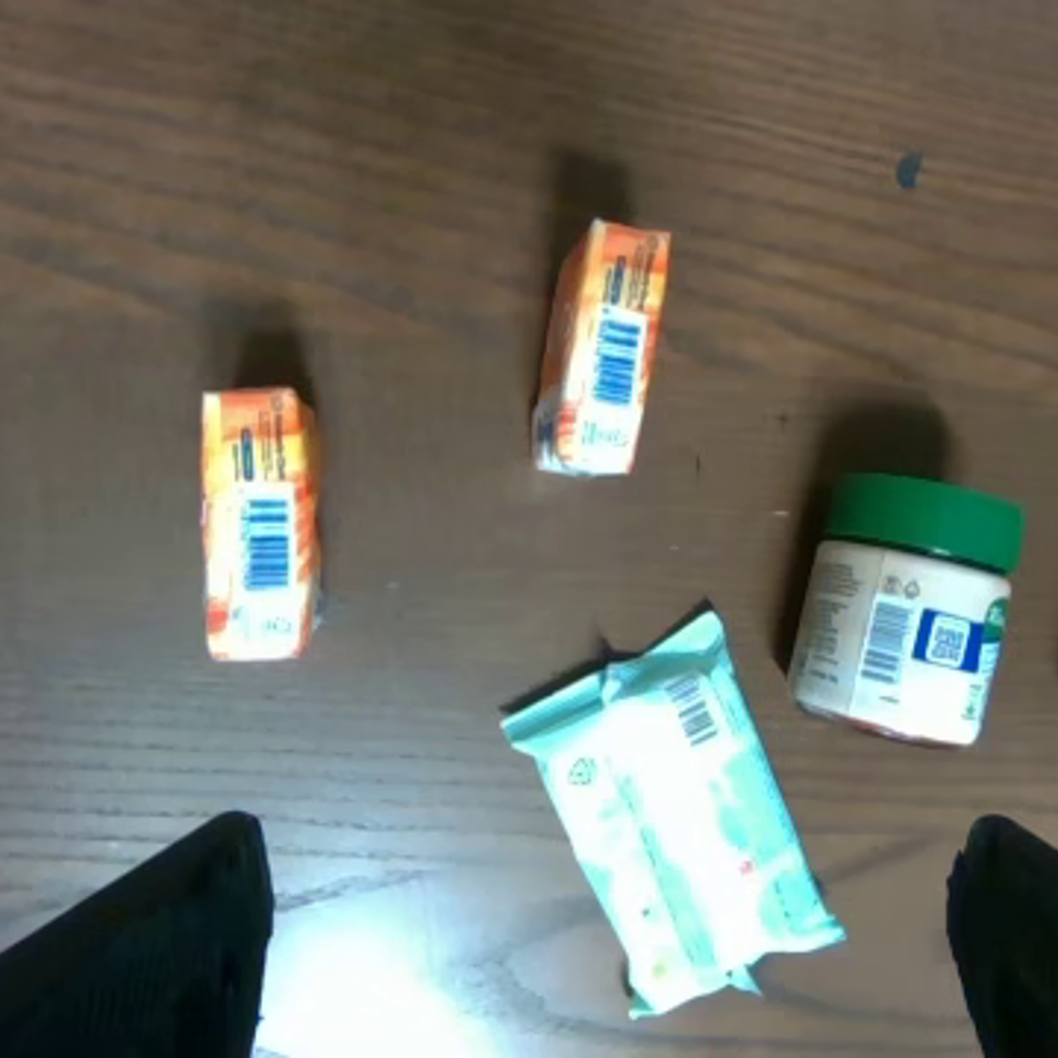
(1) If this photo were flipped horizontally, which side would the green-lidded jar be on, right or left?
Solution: left
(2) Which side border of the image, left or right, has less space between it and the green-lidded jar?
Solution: right
